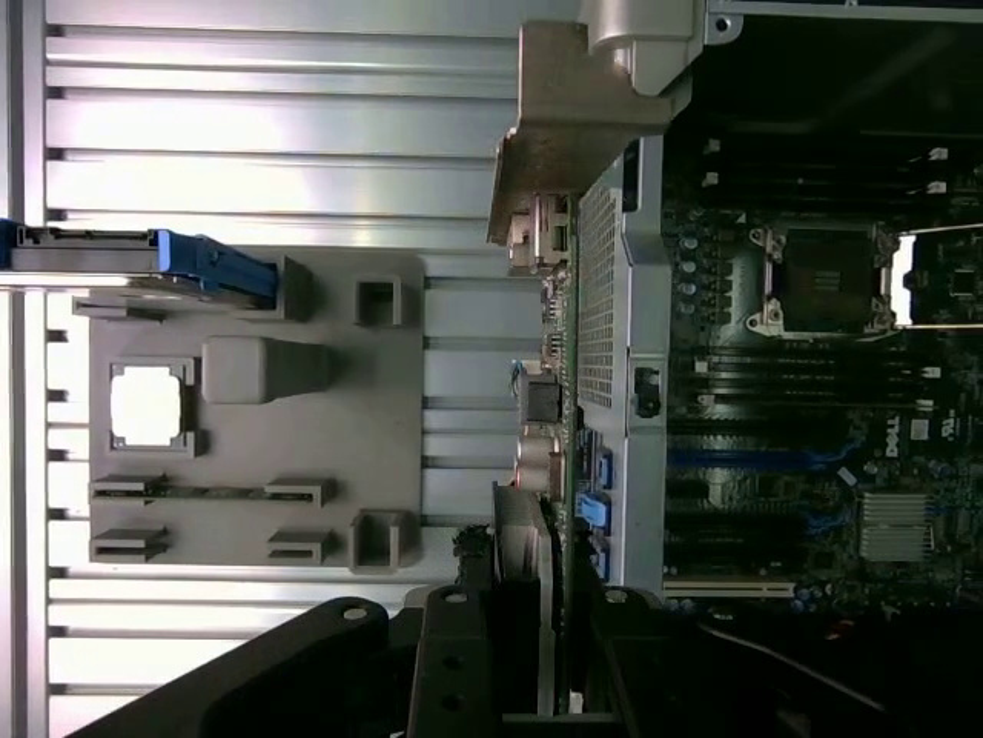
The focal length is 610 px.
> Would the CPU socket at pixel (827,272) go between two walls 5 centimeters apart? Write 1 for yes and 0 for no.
0
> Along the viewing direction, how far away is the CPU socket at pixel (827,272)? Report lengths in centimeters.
The distance from the camera to the CPU socket at pixel (827,272) is 38.5 centimeters.
